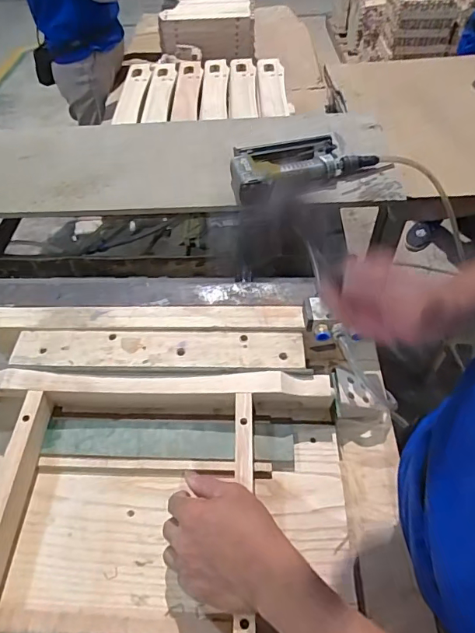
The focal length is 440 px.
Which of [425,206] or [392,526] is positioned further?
[425,206]

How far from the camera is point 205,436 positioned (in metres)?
0.57

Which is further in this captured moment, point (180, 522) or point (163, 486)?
point (163, 486)

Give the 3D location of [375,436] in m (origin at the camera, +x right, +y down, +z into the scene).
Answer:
(0.180, 0.153, 0.599)

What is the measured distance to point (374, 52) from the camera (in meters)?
2.33

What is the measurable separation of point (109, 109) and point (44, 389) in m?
1.14

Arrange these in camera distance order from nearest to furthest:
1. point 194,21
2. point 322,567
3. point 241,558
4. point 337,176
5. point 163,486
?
point 241,558
point 322,567
point 163,486
point 337,176
point 194,21

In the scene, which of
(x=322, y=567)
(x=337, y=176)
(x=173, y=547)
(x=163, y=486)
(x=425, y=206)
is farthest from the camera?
(x=425, y=206)

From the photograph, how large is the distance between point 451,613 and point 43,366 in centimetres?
50.2

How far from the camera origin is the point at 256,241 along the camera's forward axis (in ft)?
2.47

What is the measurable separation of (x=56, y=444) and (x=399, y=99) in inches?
44.31

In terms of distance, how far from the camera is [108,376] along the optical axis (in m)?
0.58

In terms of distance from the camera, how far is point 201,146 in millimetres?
801

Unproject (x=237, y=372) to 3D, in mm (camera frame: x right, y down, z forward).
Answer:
(-1, 68, 576)

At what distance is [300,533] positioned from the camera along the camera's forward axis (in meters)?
0.52

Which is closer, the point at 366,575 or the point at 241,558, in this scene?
the point at 241,558

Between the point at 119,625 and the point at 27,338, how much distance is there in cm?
36.0

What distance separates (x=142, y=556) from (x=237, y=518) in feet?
0.49

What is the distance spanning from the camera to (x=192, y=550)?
42.3cm

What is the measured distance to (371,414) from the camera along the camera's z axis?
612 millimetres

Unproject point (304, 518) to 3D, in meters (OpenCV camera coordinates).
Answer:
(0.075, 0.227, 0.527)

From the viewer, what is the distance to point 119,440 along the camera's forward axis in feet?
1.87

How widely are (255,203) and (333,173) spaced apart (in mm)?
142
